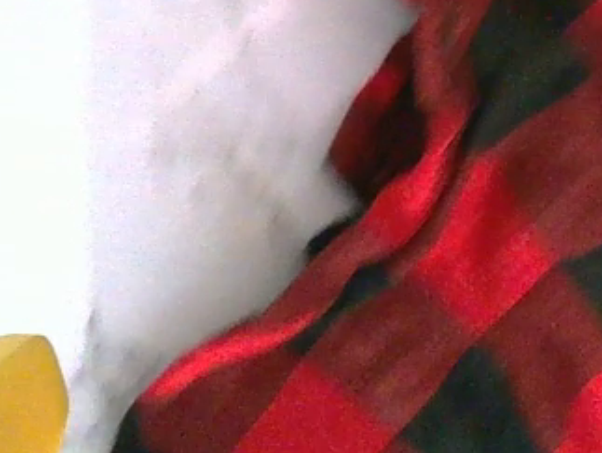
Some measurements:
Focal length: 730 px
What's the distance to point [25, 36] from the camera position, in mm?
~188 millimetres
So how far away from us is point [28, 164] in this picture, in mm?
~194 millimetres
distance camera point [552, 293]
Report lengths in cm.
~20.8 centimetres
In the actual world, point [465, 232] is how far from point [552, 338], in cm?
~4.3 centimetres
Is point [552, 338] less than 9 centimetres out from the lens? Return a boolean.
False
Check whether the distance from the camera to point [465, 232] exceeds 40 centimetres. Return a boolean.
False
